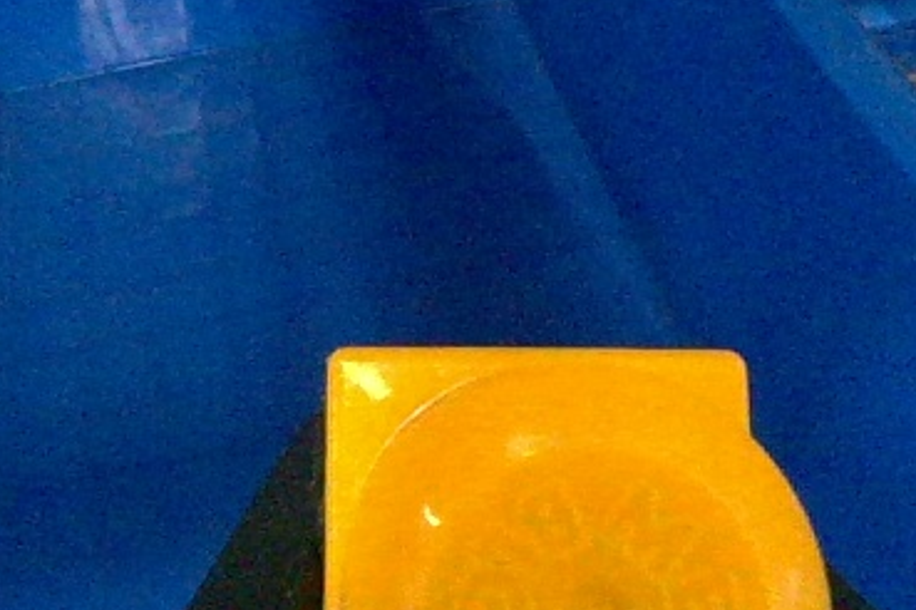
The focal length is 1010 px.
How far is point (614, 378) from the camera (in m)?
0.068
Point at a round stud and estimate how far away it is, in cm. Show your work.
Location: (574, 593)
Edge pixels: (323, 575), (827, 575)
Size in the image = 827 - 323 = 504 px
Physical size ≈ 3.3 cm
Distance from the camera = focal length * physical size / size in the image = 1010 * 3.3 / 504 = 6.6 cm
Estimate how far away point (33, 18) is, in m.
0.526
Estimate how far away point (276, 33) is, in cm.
56.3
